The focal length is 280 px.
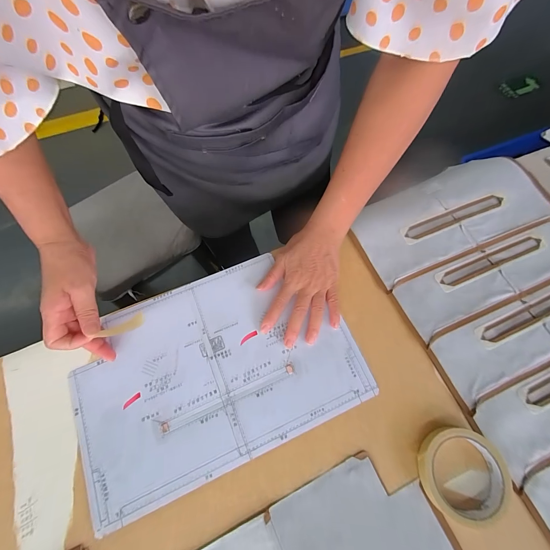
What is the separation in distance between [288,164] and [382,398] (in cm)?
45.8

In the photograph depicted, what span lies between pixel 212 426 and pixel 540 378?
43.7 centimetres

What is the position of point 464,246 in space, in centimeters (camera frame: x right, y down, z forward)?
(29.2, -4.3, 42.8)

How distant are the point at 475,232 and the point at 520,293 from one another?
10.9cm

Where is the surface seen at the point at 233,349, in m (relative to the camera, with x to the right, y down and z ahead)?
(-0.057, 0.104, 0.388)

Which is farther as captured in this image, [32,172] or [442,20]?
[32,172]

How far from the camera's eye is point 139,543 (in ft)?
1.024

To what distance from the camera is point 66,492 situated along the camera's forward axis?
326mm

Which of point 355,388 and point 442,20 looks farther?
point 355,388

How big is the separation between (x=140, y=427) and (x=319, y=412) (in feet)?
0.745

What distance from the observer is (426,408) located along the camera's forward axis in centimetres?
36.4

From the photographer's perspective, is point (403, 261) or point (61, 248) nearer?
point (61, 248)

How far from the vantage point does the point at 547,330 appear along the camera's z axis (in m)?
0.387

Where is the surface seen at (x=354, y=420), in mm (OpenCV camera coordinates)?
(103, 187, 358)

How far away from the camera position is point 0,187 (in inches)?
11.73

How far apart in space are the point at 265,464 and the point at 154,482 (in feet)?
0.431

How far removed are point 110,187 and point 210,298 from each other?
1.887 feet

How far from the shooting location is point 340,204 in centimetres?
36.0

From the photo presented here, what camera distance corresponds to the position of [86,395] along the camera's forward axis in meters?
0.363

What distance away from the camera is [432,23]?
229 mm

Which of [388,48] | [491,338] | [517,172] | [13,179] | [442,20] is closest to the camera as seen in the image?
[442,20]

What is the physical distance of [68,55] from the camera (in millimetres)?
217

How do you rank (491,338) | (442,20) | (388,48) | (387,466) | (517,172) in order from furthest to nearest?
1. (517,172)
2. (491,338)
3. (387,466)
4. (388,48)
5. (442,20)
